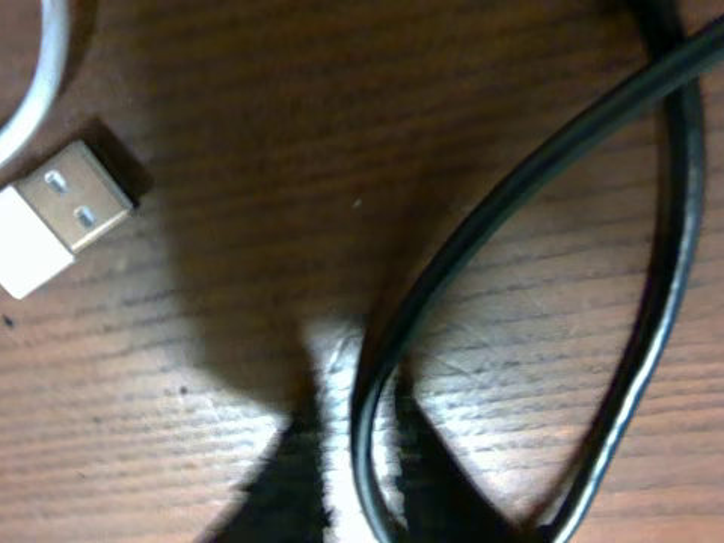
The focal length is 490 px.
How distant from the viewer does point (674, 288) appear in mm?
83

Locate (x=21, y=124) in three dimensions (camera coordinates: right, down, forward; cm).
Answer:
(-4.8, -2.1, 6.7)

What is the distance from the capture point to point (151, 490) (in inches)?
4.06

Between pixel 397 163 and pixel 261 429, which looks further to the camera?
pixel 261 429

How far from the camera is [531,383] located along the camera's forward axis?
3.67 inches

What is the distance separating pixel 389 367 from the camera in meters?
0.087

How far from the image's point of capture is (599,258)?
8.2cm

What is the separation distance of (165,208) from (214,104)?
18 millimetres

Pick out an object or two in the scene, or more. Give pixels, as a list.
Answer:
- looping black cord (677, 227)

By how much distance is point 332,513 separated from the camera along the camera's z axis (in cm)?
10.7

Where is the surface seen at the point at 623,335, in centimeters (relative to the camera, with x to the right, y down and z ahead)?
(4.7, 1.2, 8.9)

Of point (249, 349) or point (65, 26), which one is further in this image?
point (249, 349)

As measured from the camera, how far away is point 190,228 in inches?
3.06

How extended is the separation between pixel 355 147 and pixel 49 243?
4.9 centimetres

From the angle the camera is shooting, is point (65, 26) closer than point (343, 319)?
Yes

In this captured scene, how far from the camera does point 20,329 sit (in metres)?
0.085

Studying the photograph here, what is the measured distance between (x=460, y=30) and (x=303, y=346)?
2.21 inches

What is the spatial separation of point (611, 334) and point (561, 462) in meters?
0.031
